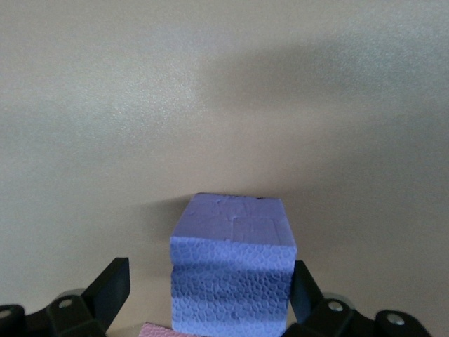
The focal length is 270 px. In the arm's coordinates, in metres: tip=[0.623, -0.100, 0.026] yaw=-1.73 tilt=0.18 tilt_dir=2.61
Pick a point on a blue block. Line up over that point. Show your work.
Blue block: at (233, 246)
Going straight down, the gripper lands at: (209, 274)
Error right in the picture: about 0.017 m
Error up in the picture: about 0.035 m
Picture right, in the arm's axes = (cos(yaw), sin(yaw)) = (cos(-1.73), sin(-1.73)) = (-0.159, -0.987)
Picture up, in the arm's axes = (-sin(yaw), cos(yaw)) = (0.987, -0.159)
Move = error right * picture right + error up * picture up = 0.017 * (-0.159, -0.987) + 0.035 * (0.987, -0.159) = (0.032, -0.022) m
New position = tip + move = (0.623, -0.100) + (0.032, -0.022) = (0.655, -0.122) m
Length of the move = sqrt(0.032^2 + (-0.022)^2) = 0.039 m
Lined up to begin with (within 0.02 m)? 0.039 >= 0.02, so no
